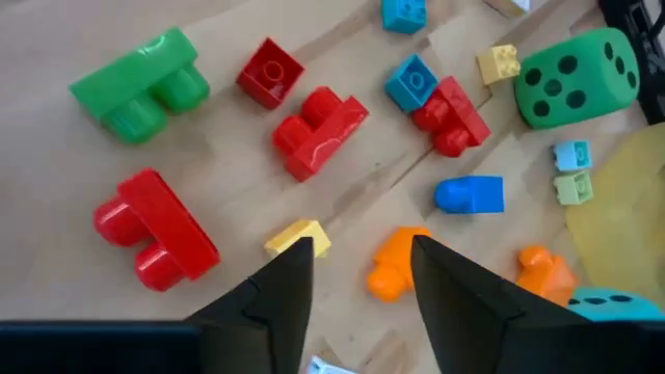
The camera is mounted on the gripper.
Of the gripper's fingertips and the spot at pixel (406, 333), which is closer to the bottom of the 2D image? the spot at pixel (406, 333)
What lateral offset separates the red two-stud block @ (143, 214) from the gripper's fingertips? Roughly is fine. 11 centimeters to the left
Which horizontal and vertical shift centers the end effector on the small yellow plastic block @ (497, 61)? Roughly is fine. 15 centimeters to the right and 6 centimeters up
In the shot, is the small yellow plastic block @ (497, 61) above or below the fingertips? above
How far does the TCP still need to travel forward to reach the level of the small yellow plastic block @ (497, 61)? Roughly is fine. 25 centimeters
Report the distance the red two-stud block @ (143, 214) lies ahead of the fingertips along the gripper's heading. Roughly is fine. 6 centimeters
